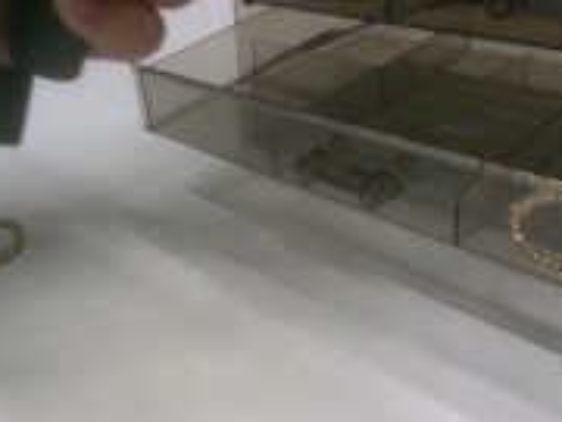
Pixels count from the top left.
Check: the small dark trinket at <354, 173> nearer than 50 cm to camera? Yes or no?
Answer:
Yes
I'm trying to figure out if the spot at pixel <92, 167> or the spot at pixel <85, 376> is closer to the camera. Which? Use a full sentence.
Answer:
When the spot at pixel <92, 167> and the spot at pixel <85, 376> are compared by distance to the camera, the closer is the spot at pixel <85, 376>.
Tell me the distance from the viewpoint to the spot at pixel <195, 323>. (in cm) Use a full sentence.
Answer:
The distance from the camera to the spot at pixel <195, 323> comes out to 23.3 cm.
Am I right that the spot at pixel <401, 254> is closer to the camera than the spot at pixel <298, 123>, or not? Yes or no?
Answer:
No
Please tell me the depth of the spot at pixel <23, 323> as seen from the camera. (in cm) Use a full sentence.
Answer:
The spot at pixel <23, 323> has a depth from the camera of 23.5 cm.
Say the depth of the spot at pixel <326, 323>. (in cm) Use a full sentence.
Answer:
In camera coordinates, the spot at pixel <326, 323> has a depth of 23.2 cm.
